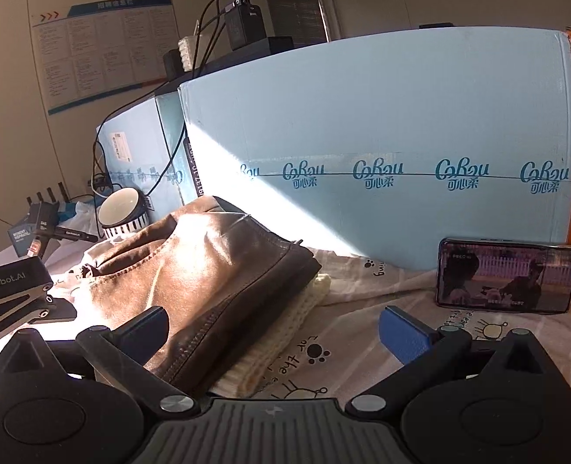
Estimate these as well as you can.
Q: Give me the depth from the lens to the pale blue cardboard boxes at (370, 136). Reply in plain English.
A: The depth of the pale blue cardboard boxes at (370, 136) is 32.0 cm.
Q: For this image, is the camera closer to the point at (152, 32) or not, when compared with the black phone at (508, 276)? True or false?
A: False
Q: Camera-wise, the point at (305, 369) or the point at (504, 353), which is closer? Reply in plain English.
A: Of the point at (305, 369) and the point at (504, 353), the shallower in depth is the point at (504, 353).
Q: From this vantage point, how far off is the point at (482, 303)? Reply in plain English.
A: The depth of the point at (482, 303) is 29.1 cm.
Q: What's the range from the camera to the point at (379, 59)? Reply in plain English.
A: The range from the camera to the point at (379, 59) is 27.7 cm.
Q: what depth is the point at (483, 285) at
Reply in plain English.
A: In this image, the depth of the point at (483, 285) is roughly 28.9 cm.
